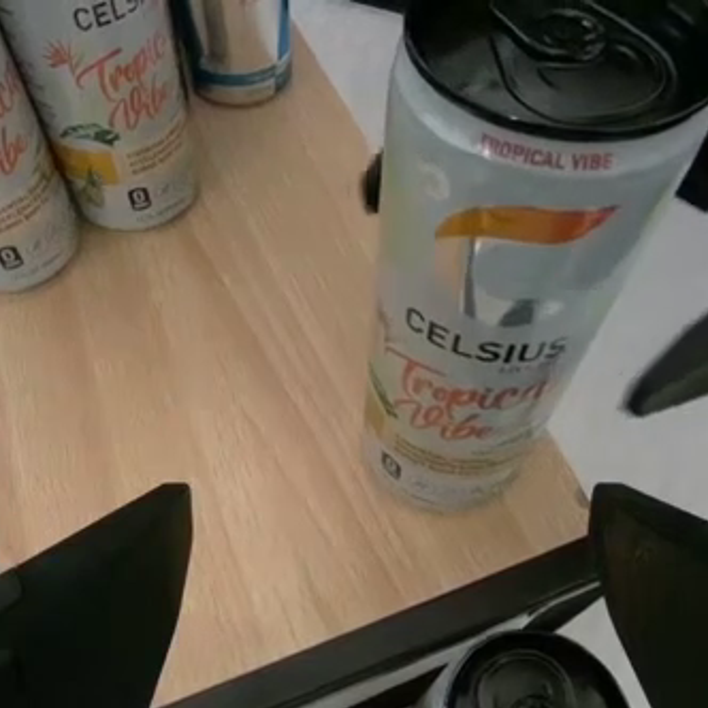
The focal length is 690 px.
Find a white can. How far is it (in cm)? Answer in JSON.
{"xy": [94, 52], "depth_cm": 22.6}
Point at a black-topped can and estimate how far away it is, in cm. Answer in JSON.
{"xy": [521, 704], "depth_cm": 19.6}
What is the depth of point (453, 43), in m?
0.11
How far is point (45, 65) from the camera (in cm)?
22.9
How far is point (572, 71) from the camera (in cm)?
10.7
